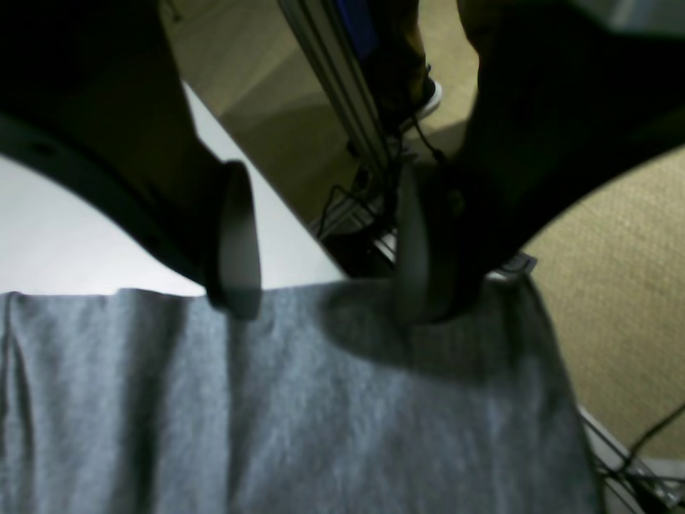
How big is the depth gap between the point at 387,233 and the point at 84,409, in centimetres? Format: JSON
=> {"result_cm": 67.7}
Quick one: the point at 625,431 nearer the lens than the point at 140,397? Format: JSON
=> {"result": false}
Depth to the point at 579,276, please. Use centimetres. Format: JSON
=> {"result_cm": 74.9}
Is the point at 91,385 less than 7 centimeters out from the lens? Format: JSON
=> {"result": false}
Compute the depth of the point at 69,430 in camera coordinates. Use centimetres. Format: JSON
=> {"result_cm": 14.7}
